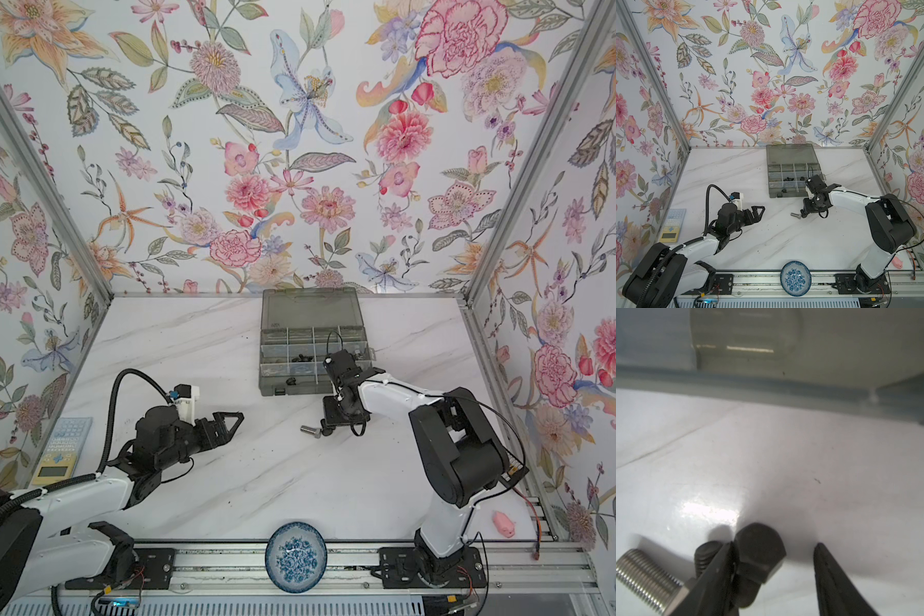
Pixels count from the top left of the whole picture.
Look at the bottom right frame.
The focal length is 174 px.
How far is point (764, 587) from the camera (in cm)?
10.7
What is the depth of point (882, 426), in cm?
8.1
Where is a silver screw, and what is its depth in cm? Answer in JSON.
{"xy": [646, 578], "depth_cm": 10.0}
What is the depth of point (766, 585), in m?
0.107
